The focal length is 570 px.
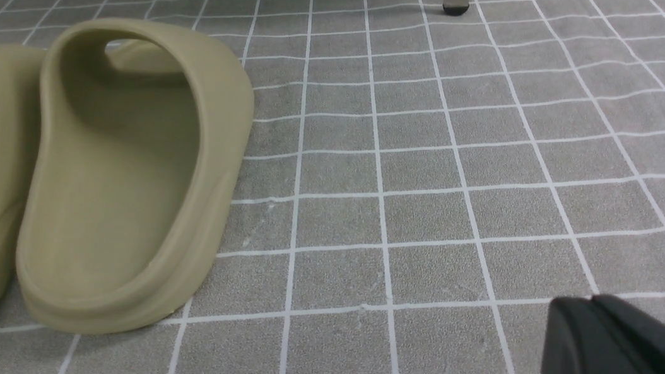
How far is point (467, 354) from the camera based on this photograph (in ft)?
0.80

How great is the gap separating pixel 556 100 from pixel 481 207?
0.12 metres

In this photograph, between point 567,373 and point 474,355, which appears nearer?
point 567,373

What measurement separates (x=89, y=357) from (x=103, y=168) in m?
0.12

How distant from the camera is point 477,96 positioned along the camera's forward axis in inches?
15.31

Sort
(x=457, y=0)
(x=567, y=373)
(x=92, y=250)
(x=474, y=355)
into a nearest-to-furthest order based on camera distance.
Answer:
(x=567, y=373) < (x=474, y=355) < (x=92, y=250) < (x=457, y=0)

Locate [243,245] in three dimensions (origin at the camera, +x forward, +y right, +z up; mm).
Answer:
(305, -47, -31)

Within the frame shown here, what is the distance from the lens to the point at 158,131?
0.37m

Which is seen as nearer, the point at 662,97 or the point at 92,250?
the point at 92,250

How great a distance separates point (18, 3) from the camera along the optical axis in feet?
1.83

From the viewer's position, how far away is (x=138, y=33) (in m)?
0.33

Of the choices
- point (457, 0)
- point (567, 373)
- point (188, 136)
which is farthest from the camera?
point (457, 0)

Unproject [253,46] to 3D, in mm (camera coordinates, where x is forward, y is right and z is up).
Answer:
(463, -63, 112)

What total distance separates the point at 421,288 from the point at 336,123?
0.476 ft

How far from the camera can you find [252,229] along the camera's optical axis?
313 mm

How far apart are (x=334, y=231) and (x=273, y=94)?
0.14 meters

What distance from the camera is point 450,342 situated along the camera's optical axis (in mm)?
249

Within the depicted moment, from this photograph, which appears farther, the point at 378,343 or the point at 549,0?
the point at 549,0

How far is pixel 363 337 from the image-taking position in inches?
10.08

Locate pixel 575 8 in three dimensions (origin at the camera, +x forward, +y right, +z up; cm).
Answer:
(47.5, 20.2, 14.8)

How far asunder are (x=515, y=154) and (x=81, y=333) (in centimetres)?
25.1

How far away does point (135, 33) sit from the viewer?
0.33 metres

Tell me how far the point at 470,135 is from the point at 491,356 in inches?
6.19
